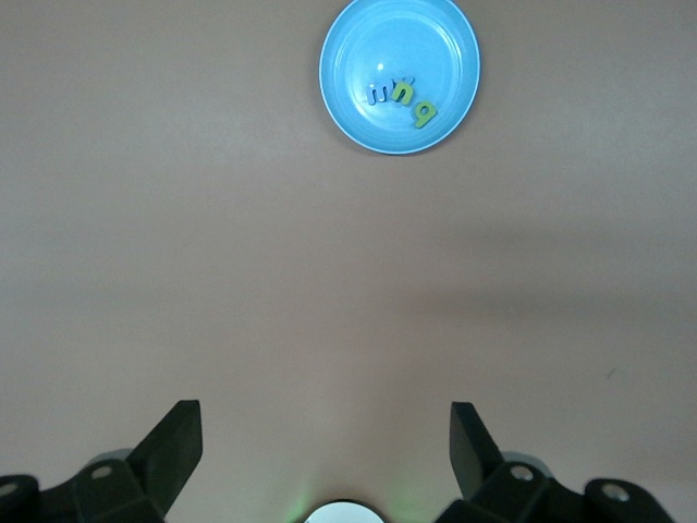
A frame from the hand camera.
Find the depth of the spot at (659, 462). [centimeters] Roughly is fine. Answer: 63
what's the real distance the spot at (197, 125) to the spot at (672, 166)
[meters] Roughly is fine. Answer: 0.64
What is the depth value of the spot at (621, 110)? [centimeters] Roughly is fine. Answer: 54
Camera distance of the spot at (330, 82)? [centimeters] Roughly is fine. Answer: 54
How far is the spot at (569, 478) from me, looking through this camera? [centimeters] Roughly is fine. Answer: 65
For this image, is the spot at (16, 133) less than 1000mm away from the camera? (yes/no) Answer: Yes
